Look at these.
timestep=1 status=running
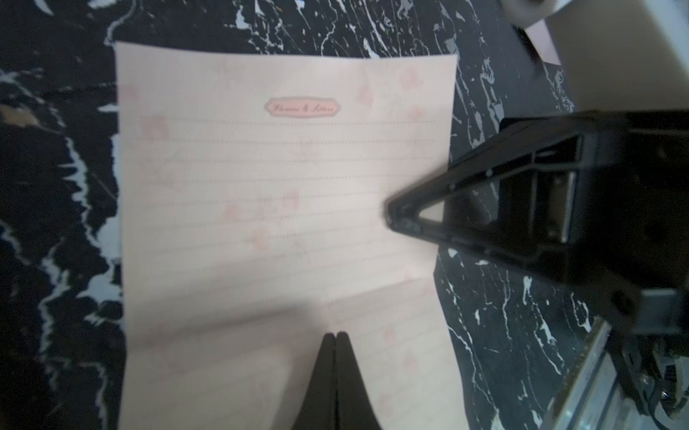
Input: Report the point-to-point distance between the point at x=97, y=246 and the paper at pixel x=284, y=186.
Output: Around 2.6 inches.
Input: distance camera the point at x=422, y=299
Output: About 5.3 inches.
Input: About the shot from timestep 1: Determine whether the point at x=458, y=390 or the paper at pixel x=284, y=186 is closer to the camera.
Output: It's the paper at pixel x=284, y=186.
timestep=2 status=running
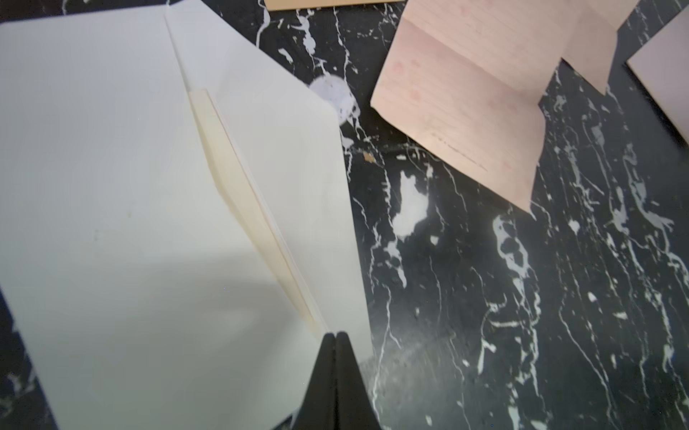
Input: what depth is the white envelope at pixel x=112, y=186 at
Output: 4.5 inches.
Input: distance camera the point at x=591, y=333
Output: The depth is 6.9 inches.
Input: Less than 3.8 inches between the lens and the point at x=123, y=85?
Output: No
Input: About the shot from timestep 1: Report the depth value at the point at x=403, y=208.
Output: Somewhere near 4.5 inches.
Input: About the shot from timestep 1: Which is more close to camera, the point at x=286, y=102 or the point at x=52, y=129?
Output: It's the point at x=52, y=129.
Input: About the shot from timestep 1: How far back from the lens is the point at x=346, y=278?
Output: It's 4.5 inches away.
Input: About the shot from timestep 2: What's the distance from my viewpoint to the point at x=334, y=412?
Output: Its depth is about 2.4 inches.
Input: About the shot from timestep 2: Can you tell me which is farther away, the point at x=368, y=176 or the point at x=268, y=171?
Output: The point at x=368, y=176 is the farther one.
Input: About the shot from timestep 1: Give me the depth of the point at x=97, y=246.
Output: I'd say 3.1 inches.
